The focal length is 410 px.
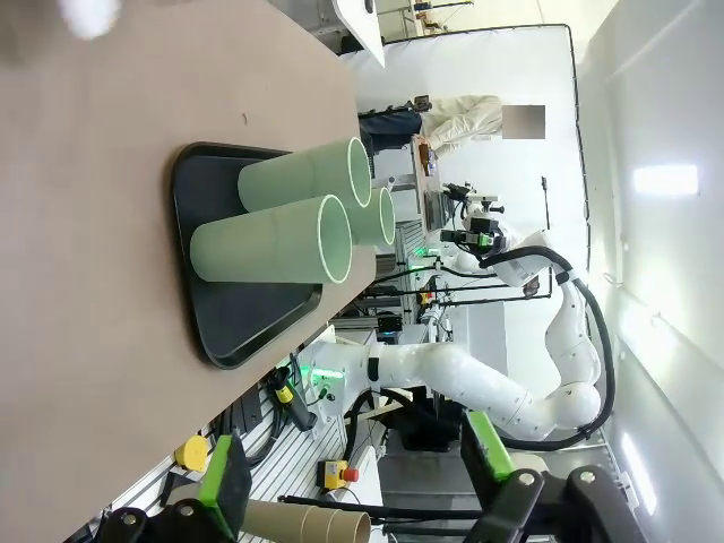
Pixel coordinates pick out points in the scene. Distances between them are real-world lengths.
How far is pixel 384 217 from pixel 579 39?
3.954 m

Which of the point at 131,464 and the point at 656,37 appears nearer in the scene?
the point at 131,464

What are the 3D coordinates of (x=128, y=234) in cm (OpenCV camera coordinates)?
(-20.7, -3.7, 32.4)

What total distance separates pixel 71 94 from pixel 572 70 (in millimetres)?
3807

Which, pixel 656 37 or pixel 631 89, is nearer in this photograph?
pixel 656 37

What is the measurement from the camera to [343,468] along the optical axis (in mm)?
1041

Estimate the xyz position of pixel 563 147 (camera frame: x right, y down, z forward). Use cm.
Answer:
(178.1, -113.0, 316.3)

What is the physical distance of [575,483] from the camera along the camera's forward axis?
8.3 cm

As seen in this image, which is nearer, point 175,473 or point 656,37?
point 175,473

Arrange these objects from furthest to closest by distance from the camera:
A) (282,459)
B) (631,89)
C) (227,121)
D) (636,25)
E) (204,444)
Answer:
(631,89) > (636,25) > (282,459) > (204,444) > (227,121)

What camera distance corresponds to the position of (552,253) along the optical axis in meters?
0.869

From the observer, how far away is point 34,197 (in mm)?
228

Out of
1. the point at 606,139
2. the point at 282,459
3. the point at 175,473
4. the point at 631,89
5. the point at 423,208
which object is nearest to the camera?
the point at 175,473

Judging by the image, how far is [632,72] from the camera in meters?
2.731

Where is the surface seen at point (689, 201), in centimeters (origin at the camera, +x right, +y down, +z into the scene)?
(243.4, -55.3, 229.4)

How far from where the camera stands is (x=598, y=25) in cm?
298.2

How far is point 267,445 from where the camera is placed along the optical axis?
78.9 cm

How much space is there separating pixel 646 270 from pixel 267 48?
12.038ft

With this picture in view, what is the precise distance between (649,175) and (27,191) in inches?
151.02

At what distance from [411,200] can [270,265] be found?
261.8cm

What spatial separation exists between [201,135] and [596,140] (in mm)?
3931

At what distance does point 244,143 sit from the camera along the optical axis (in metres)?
0.505

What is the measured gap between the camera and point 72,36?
0.236 meters
